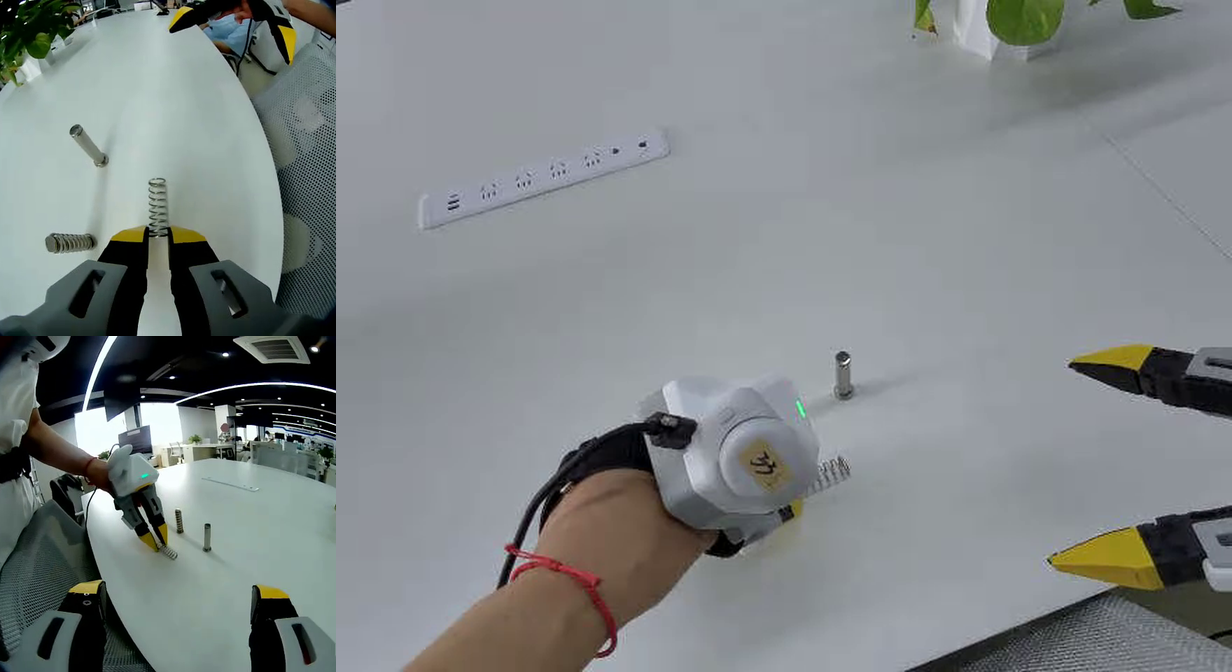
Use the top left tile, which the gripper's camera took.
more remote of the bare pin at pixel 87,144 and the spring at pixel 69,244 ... The bare pin.
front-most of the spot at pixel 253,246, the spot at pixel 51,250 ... The spot at pixel 51,250.
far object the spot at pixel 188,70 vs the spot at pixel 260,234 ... The spot at pixel 188,70.
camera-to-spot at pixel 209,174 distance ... 5.7in.
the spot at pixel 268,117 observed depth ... 6.9in.
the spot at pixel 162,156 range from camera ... 6.0in.
